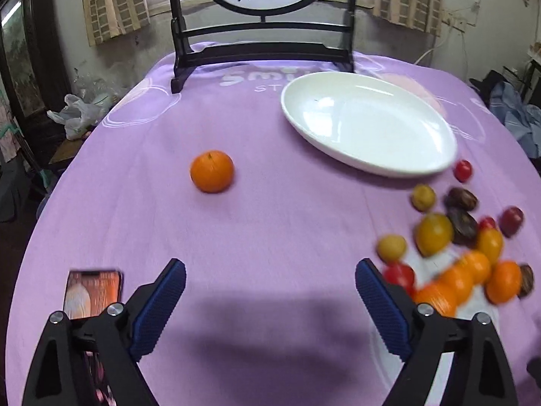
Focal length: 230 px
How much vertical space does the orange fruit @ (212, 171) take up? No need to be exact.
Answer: approx. 28 millimeters
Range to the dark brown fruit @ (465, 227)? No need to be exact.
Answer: approx. 173 millimeters
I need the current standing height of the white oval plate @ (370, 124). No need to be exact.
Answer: approx. 35 millimeters
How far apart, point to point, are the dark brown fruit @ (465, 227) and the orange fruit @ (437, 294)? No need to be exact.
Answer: approx. 102 millimeters
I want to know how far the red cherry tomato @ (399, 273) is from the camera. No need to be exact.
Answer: approx. 149 millimeters
